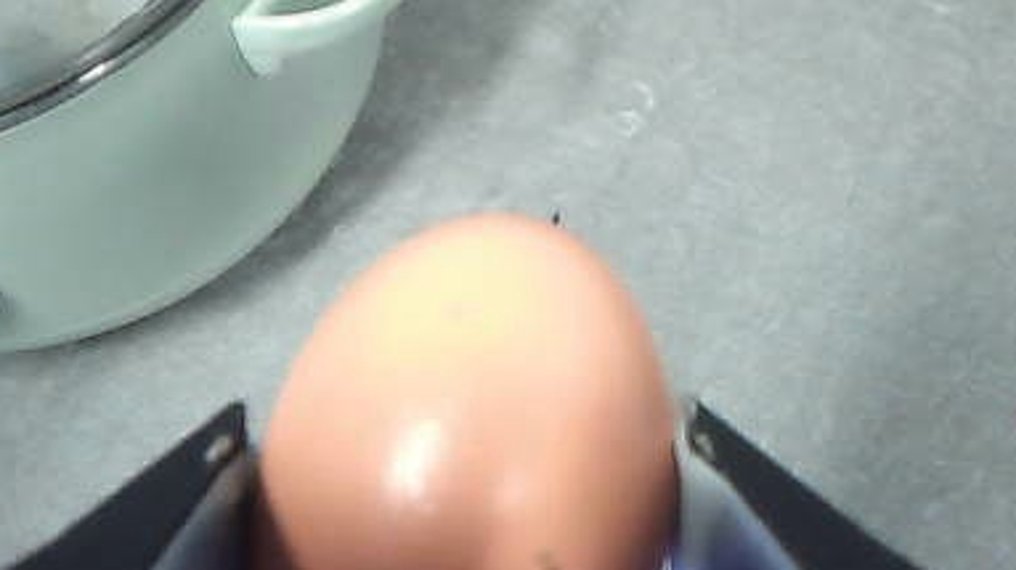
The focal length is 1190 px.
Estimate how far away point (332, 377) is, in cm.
11.4
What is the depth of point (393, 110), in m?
0.432
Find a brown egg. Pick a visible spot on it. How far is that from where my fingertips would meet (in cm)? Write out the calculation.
Where the fingertips would meet: at (460, 433), depth ~ 13.4 cm
Brown egg: at (468, 483), depth ~ 10.2 cm
Ahead = object depth - fingertip depth = 10.2 - 13.4 = -3.2 cm
Right of the fingertips ~ 0.1 cm
Down from the fingertips ~ -0.2 cm
Total distance = sqrt(ahead**2 + right**2 + down**2) = sqrt((-3.2)**2 + 0.1**2 + (-0.2)**2) = 3.2 cm
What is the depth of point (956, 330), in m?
0.377
